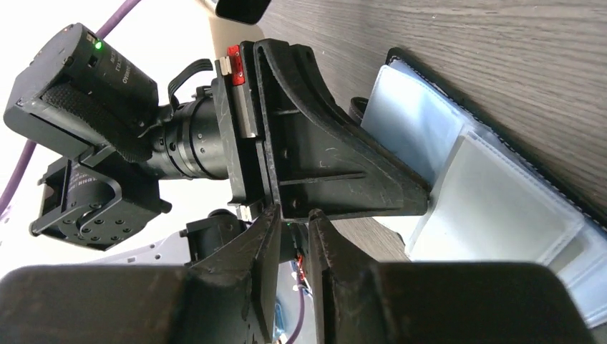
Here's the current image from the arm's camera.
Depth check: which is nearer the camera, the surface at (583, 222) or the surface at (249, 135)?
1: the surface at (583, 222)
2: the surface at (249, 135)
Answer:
1
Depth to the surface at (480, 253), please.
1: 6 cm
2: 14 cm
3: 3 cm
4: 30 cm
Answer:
2
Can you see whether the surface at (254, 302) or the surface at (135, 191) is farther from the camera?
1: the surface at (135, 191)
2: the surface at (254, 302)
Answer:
1
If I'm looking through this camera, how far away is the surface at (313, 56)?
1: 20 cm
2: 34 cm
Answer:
1
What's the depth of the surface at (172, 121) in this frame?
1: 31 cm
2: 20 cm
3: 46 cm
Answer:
2
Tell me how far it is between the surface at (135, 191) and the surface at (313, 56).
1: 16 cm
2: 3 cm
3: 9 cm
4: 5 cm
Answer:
1
